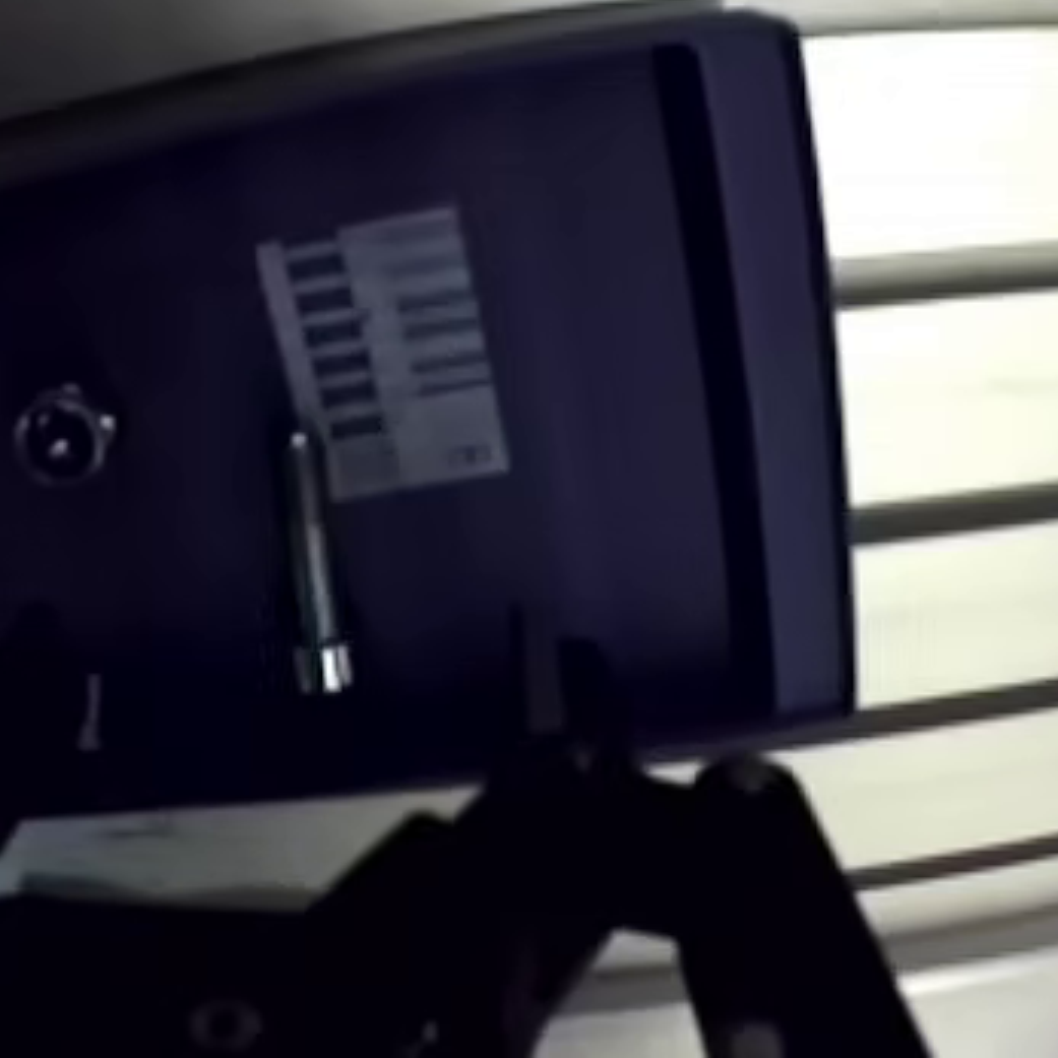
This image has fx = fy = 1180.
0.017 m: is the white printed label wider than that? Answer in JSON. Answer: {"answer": true}
